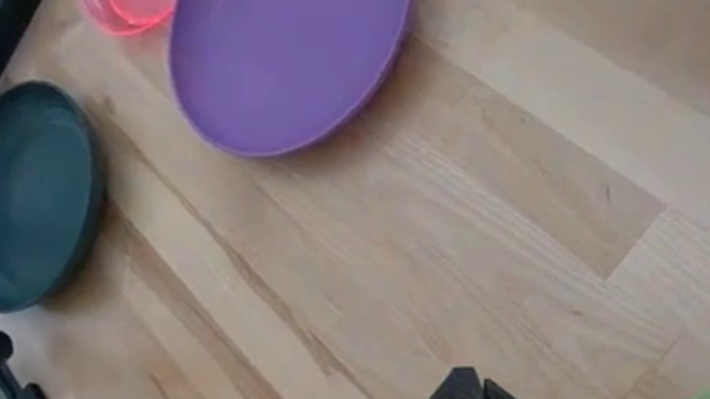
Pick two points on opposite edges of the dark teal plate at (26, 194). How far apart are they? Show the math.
Real span ≈ 19.0 cm
Opposite edges: (2, 311), (48, 85)
Apparent span = √((48 − 2)² + (311 − 85)²) = 231 px
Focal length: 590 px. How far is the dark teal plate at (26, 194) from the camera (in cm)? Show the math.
Depth = focal length × real span / apparent span = 590 × 19.0 / 231 = 48.5 cm
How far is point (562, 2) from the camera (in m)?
0.33
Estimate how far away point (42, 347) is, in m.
0.49
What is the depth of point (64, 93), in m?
0.47
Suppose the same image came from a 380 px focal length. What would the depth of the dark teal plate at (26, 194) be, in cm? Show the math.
Depth = focal length × real span / apparent span = 380 × 19.0 / 231 = 31.3 cm
